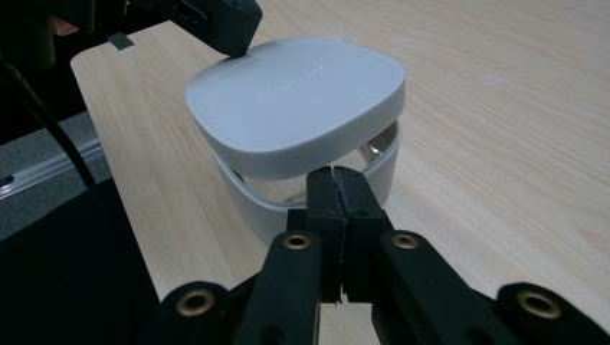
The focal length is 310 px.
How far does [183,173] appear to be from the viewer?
0.844 feet

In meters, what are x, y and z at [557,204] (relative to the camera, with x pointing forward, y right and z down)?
(0.212, 0.173, 0.022)

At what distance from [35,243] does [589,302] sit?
36.4 cm

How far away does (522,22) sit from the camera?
0.362 metres

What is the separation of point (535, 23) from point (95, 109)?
1.622 feet

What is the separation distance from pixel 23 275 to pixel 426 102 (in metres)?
0.344

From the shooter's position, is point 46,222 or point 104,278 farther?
point 46,222

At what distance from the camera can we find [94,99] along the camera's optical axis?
0.332 meters

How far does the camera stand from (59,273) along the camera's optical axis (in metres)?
0.216

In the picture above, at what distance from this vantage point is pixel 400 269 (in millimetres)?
62

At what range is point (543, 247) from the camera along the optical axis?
0.195 m

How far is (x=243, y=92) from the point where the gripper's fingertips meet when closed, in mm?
45

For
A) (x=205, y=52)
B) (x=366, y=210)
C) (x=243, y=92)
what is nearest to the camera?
(x=366, y=210)

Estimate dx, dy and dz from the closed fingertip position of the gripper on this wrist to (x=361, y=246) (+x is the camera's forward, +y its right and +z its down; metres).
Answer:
(-0.036, 0.005, 0.012)

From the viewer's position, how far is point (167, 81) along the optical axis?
0.342 meters

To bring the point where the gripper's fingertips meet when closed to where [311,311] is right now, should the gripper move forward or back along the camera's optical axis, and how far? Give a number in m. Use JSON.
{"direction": "back", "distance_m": 0.060}

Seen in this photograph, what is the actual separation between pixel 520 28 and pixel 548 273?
0.299 metres

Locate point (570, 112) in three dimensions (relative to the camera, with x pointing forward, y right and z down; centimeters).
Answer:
(26.5, 22.7, -5.1)

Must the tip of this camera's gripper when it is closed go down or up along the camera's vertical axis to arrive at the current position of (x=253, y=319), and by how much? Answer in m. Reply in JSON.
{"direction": "down", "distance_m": 0.017}

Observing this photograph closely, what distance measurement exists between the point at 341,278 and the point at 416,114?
23.3 cm

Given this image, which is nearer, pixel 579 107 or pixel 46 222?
pixel 46 222

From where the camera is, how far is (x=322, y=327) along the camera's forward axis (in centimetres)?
17.7

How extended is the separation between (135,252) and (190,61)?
0.770 ft

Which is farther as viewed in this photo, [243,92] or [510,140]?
[510,140]

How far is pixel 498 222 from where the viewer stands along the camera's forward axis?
20.8 cm

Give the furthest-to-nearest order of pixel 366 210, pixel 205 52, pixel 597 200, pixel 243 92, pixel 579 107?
pixel 205 52, pixel 579 107, pixel 597 200, pixel 243 92, pixel 366 210

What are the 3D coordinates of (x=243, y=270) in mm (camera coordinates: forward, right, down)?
(201, -39, 64)
